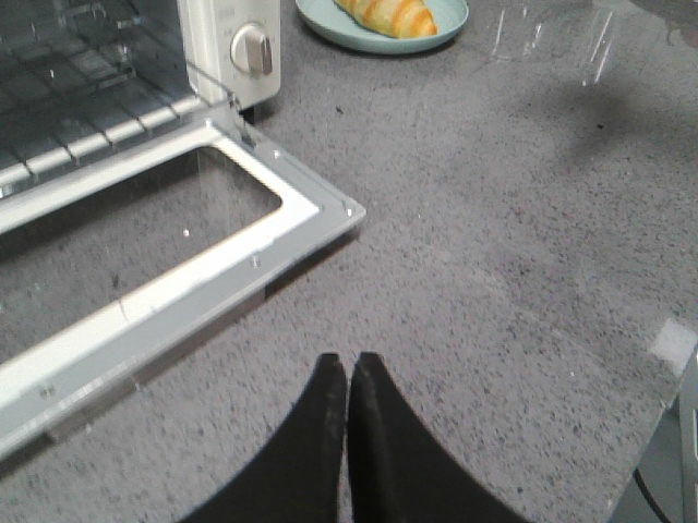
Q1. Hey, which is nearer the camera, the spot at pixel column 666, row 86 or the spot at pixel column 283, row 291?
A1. The spot at pixel column 283, row 291 sits closer.

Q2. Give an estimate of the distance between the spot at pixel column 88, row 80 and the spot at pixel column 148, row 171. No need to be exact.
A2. Around 11 cm.

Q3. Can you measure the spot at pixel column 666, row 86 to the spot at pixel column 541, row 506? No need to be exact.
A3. 47 cm

